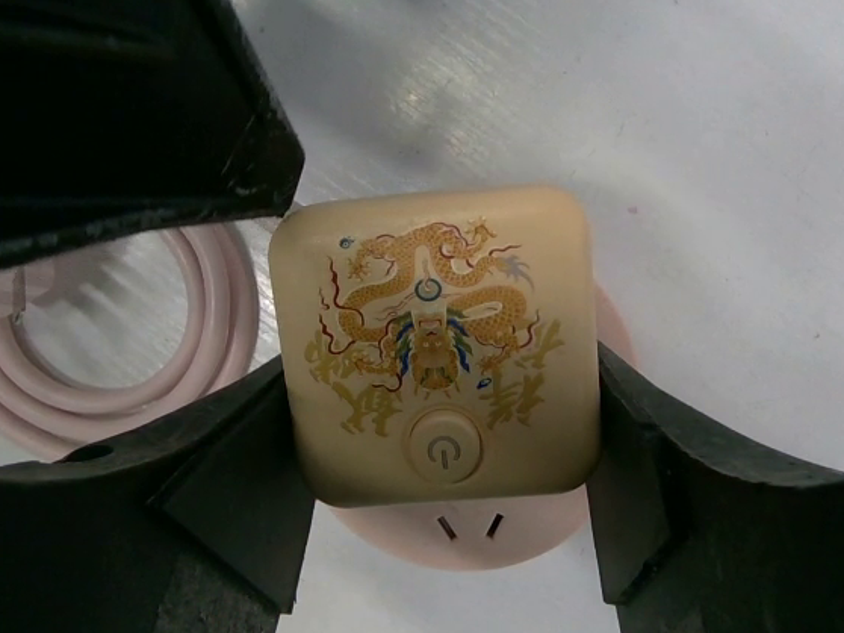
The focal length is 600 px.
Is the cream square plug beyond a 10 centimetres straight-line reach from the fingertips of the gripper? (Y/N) N
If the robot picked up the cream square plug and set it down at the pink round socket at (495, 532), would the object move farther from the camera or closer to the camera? farther
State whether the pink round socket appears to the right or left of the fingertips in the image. right
